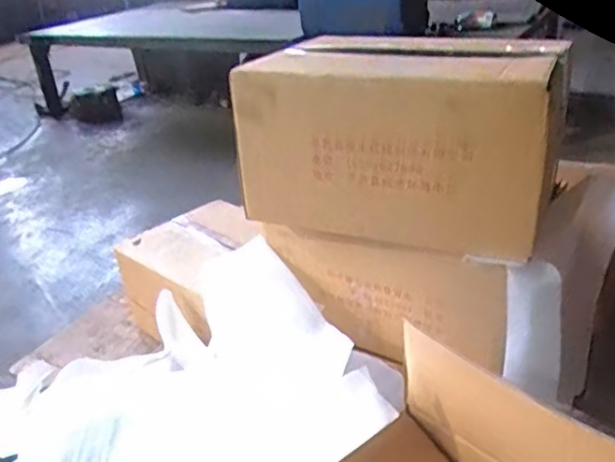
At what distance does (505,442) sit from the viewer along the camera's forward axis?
61.7 centimetres

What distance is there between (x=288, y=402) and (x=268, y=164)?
318 millimetres

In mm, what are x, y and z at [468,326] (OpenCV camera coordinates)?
(207, 123, 761)

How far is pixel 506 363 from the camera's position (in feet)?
2.23

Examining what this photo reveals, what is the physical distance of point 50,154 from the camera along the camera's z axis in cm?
257.1

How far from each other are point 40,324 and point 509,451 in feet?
4.36

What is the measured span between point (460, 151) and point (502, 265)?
14.5 cm

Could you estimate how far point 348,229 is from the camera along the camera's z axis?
777 millimetres

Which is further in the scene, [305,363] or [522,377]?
[305,363]

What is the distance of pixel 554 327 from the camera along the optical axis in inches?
26.54

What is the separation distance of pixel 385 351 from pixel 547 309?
10.33 inches

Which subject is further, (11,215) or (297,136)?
(11,215)

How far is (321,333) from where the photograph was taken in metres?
0.81

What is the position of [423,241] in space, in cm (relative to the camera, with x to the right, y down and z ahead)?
(14.3, 1.3, 73.0)

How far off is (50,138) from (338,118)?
2.37m

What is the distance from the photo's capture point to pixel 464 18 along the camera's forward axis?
242.1cm

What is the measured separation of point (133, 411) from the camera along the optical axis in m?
0.85

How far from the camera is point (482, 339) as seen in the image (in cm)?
75.7

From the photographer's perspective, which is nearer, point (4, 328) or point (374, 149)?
point (374, 149)

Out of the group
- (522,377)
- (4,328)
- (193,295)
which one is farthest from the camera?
(4,328)

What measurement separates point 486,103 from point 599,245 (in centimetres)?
32.1

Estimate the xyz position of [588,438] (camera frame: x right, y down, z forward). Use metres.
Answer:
(0.241, 0.177, 0.508)

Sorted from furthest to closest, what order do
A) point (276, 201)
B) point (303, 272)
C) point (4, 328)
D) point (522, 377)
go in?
point (4, 328) > point (303, 272) > point (276, 201) > point (522, 377)
